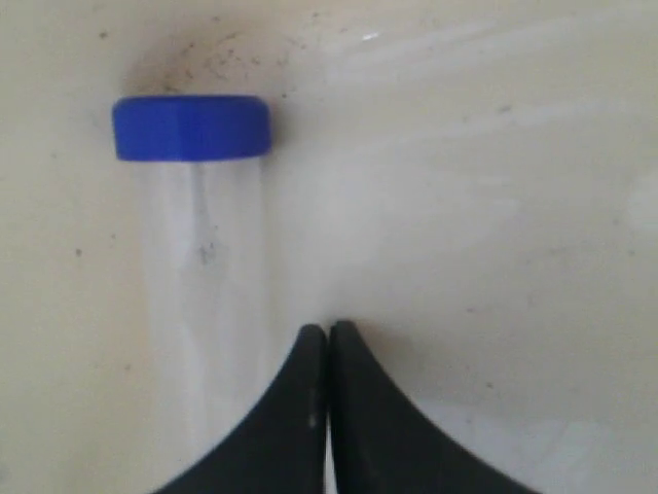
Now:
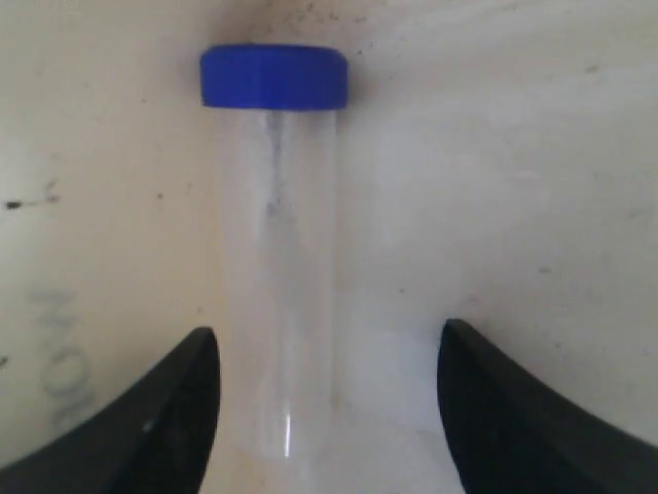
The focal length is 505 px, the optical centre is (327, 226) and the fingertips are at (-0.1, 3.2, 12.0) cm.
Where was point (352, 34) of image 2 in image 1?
[275, 77]
